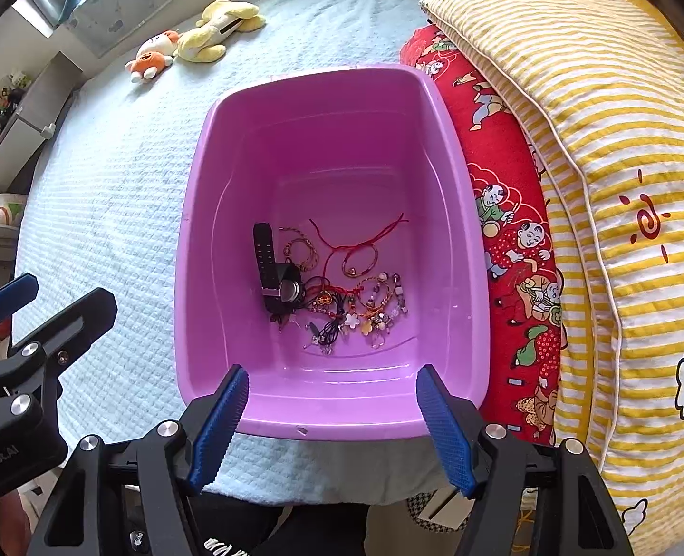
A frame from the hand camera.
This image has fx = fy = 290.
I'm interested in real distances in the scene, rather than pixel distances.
how far the spot at pixel (423,308) from the spot at pixel (466,246) about 15.9 cm
Let me know whether the spot at pixel (497,255) is farther from the camera than 10 cm. yep
Which is further off, the spot at pixel (410,407) or the spot at pixel (166,347)? the spot at pixel (166,347)
Tell me which of the spot at pixel (236,381) and the spot at pixel (259,286) sits nearer to the lens. the spot at pixel (236,381)
Quick sanity check: the spot at pixel (423,308) more than 26 cm out from the camera? yep
What's the distance from my viewpoint to the spot at pixel (466,246)? about 21.3 cm
